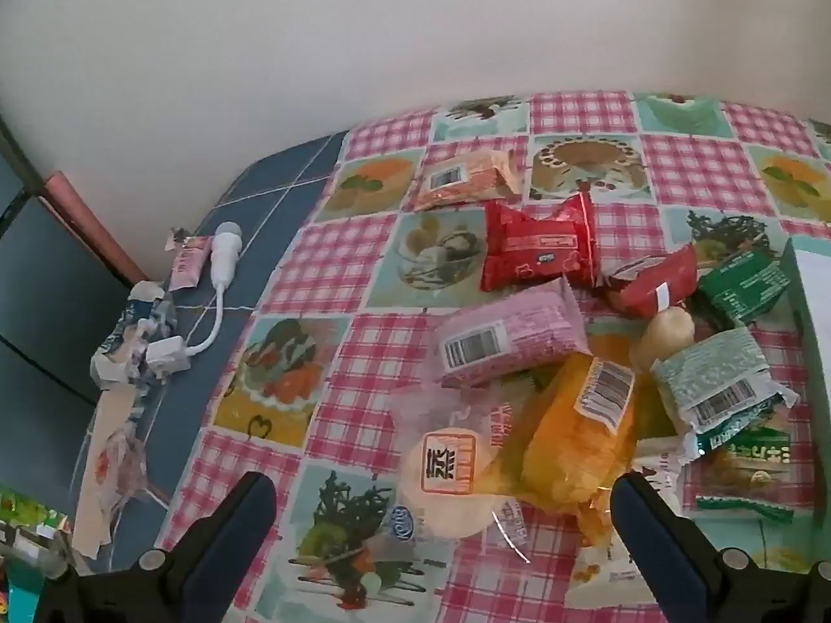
Question: After rotating the image a quarter turn to the right, would the green-white packet at (715, 384) sit below or above the pink packet at (507, 339)?
Answer: below

Question: Stretching a string straight from the camera to each, which of the red packet at (540, 242) or the yellow packet at (578, 428) needs more string?
Answer: the red packet

Question: If the image were flipped so that up becomes down, which side of the orange packet at (469, 178) would the green-white packet at (715, 384) be on, right or left?
Answer: right

Question: Would the red packet at (540, 242) need a longer hook than the yellow packet at (578, 428) to pull it in to the camera?
Answer: yes

